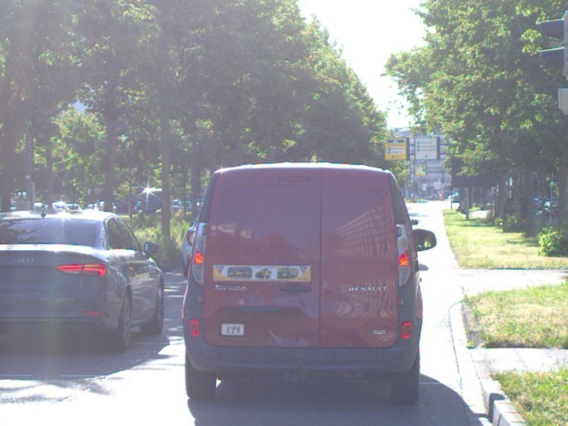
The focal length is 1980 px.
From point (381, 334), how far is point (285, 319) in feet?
2.22

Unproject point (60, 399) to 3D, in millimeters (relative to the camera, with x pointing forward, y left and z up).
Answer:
(14652, 1653, -1372)

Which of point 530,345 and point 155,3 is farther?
point 155,3

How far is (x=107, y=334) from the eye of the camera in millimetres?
18557

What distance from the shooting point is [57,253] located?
59.4 ft

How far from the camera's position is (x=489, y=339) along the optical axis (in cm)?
2082

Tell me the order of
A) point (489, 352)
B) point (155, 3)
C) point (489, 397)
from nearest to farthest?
1. point (489, 397)
2. point (489, 352)
3. point (155, 3)

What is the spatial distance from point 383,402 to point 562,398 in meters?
1.65

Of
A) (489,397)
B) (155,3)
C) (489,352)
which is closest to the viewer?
(489,397)

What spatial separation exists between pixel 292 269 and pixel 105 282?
4742 mm

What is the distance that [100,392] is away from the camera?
600 inches

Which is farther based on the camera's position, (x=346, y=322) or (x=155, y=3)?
(x=155, y=3)

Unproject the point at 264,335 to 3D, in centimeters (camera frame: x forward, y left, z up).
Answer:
(1378, 13, -85)

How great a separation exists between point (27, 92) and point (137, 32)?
2131mm

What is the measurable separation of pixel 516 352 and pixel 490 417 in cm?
560

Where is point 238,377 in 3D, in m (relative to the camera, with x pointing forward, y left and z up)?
(13.74, 0.32, -1.13)

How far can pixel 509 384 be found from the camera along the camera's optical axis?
15.7 m

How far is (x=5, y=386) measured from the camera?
1561cm

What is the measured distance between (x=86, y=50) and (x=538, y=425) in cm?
2183

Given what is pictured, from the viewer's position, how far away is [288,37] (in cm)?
6402

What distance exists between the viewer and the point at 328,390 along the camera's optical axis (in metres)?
15.6

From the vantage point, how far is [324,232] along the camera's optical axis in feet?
45.0

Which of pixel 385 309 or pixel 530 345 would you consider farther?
pixel 530 345
